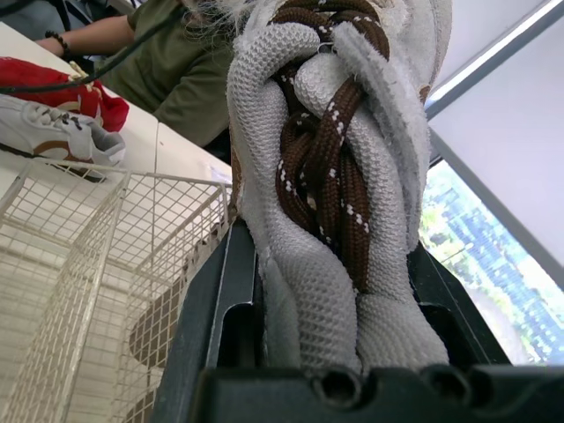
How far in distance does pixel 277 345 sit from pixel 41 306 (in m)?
0.313

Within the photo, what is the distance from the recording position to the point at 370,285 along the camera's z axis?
0.212 feet

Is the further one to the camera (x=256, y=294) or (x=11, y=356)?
(x=11, y=356)

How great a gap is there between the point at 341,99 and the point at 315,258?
3.0cm

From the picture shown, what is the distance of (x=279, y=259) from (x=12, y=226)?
349 millimetres

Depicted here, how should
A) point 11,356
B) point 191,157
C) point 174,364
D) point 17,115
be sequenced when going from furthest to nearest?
point 191,157, point 17,115, point 11,356, point 174,364

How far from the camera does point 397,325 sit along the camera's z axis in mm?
59

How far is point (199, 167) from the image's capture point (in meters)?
0.645

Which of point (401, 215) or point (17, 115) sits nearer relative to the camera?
point (401, 215)

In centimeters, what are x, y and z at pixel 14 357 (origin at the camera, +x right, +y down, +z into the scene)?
(-19.9, 11.0, 25.1)

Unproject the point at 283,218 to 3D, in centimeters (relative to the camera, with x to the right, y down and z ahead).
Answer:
(0.0, 0.2, 6.7)

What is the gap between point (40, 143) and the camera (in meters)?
0.370

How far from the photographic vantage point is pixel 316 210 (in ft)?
0.216

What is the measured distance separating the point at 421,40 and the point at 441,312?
0.224 feet

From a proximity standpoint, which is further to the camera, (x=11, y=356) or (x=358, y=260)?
(x=11, y=356)

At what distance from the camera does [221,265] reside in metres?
0.069

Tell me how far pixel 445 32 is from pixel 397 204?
0.073 metres

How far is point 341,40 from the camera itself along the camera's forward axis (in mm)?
67

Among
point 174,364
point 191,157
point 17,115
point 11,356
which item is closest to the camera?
point 174,364

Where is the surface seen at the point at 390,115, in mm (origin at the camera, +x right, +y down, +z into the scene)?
(20, -17, 63)

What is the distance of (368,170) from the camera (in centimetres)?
6.4

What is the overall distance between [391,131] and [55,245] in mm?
361

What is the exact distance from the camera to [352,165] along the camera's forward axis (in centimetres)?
6.5
